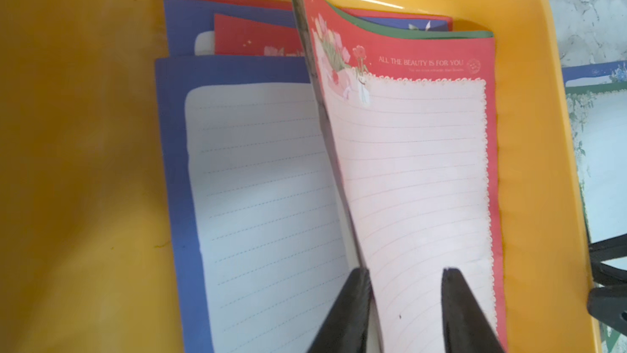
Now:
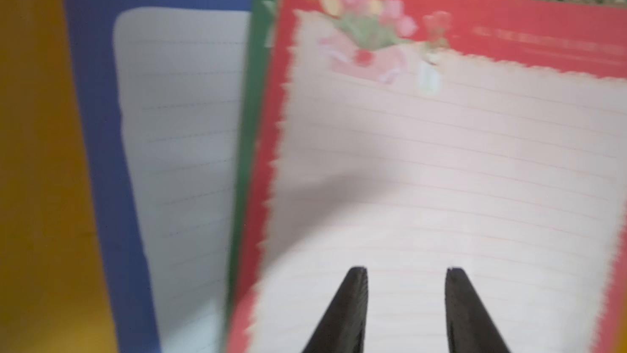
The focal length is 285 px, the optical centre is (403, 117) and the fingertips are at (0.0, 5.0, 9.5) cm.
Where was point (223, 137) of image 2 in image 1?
[253, 168]
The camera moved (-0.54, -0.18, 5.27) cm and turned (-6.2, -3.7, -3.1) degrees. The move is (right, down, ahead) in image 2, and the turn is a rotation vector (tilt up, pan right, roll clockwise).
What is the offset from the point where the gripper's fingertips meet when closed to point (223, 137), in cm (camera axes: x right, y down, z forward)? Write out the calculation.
Same point in image 1: (253, 168)
Lens distortion: small
Corrected for the turn = (253, 168) rotated by (6.2, 3.7, 3.1) degrees = (276, 128)
Shift in x = 276 − 223 = 53 px
Pixels from centre = 276 − 403 = -127 px
Depth = (focal length × move right − pixels from centre × move ahead) ÷ shift = (285 × (-0.54) − (-127) × 5.27) ÷ 53 = (-153.9 − (-669.29)) ÷ 53 = 515.39 ÷ 53 = 9.7 cm
Right of the camera = (x − centre x) × depth ÷ focal length = (223 − 403) × 9.7 ÷ 285 = -6.1 cm
Down from the camera = (y − centre y) × depth ÷ focal length = (137 − 117) × 9.7 ÷ 285 = 0.7 cm
Offset = (right, down, depth) − fingertips = (-6.1, 0.7, 9.7) − (0.0, 5.0, 9.5) = (-6.1, -4.3, 0.2) cm
Between the fingers? no
